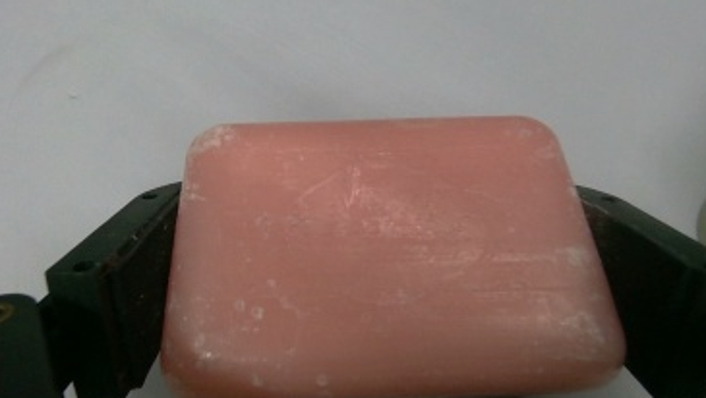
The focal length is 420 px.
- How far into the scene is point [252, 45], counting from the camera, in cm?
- 13.1 cm
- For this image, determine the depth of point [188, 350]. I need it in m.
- 0.061 m
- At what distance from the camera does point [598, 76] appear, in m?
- 0.129 m
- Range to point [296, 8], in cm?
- 13.8 cm
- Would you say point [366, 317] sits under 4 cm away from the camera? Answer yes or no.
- no
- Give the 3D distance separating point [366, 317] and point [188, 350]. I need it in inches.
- 1.0 in
